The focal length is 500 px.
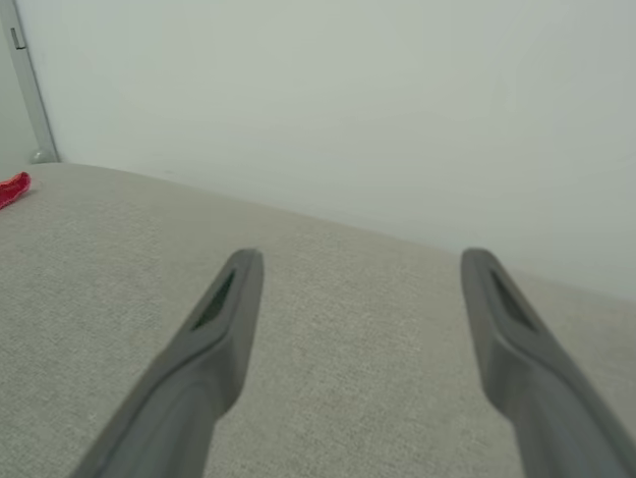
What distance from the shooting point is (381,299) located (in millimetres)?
379

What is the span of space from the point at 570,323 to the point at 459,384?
0.12 m

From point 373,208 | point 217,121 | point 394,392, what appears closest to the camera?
point 394,392

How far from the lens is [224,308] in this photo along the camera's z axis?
0.09 m

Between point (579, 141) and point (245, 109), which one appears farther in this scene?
point (245, 109)

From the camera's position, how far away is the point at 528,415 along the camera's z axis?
73 mm

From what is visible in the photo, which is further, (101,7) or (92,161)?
(92,161)

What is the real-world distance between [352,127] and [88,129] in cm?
55.4

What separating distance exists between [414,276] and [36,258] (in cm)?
31.8

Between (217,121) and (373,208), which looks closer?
(373,208)

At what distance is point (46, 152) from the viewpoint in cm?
99.5

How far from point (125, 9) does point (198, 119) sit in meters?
0.19

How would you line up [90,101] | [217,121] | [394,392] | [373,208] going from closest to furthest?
[394,392]
[373,208]
[217,121]
[90,101]

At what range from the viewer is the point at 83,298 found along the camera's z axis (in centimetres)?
37.9

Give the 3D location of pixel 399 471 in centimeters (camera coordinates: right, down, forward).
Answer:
(4.1, 11.8, 24.9)

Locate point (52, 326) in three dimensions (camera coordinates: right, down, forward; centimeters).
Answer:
(-18.1, 6.0, 35.1)

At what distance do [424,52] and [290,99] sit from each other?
0.656ft

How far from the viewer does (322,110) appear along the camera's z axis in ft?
2.16

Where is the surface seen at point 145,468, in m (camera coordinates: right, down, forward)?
(-0.022, 0.029, 0.064)

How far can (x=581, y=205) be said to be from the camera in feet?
1.77

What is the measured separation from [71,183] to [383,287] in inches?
15.68

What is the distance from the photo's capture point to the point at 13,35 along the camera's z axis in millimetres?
889

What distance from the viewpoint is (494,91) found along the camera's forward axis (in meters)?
0.54
